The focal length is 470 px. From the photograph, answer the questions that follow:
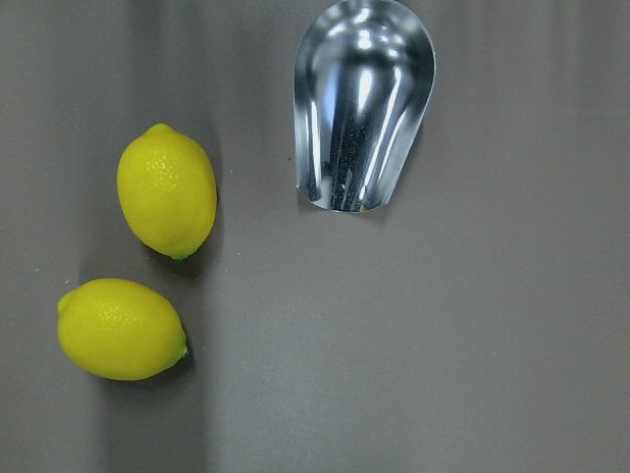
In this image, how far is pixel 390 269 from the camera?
374mm

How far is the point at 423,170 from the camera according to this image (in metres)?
0.369

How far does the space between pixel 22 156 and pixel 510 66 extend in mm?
380

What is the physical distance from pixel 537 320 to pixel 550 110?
0.547 ft

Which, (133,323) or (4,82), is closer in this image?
(133,323)

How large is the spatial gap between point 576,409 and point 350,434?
0.187 m

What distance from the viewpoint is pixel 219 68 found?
1.176 feet

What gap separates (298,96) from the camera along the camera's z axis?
33.9 cm

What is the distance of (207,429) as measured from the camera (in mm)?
378

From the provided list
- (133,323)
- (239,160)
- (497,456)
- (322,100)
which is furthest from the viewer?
(497,456)

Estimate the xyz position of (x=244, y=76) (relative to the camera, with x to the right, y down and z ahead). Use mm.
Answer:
(-54, -122, 360)

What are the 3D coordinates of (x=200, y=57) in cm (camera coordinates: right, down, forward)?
(-8.7, -13.6, 35.8)

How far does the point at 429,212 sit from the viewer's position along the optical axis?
1.219 feet

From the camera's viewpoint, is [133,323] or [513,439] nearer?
[133,323]

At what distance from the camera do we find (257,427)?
37.9 cm

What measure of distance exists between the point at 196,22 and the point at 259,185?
0.130m

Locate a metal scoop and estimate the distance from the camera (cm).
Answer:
(363, 106), 33.8 cm

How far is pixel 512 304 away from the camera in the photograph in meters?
0.379
